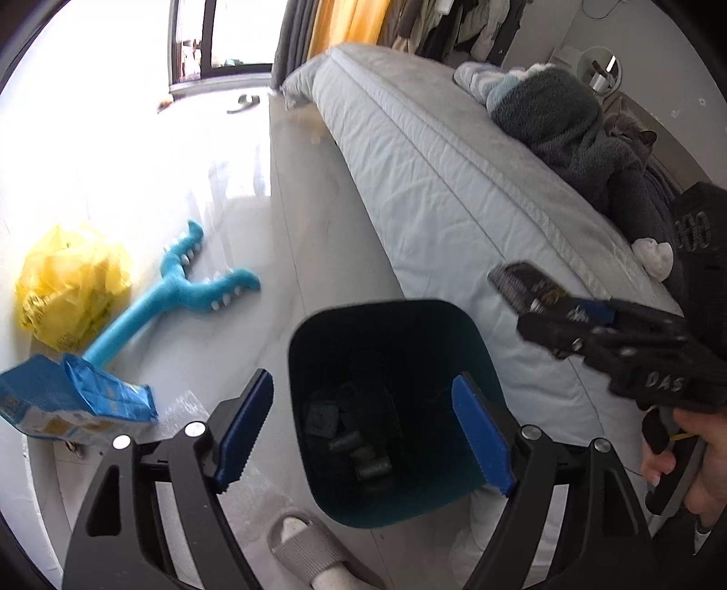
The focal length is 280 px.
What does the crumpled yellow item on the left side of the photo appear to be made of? It appears to be made of thin plastic.
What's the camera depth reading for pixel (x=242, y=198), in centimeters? 74.1 centimetres
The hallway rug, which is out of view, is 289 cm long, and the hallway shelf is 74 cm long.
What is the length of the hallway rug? The hallway rug is 289 cm long.
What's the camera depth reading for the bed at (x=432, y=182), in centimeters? 34.0 centimetres
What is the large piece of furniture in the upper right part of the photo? It is a bed with a light-coloured cover.
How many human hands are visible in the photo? One hand
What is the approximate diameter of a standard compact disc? About 12 centimetres
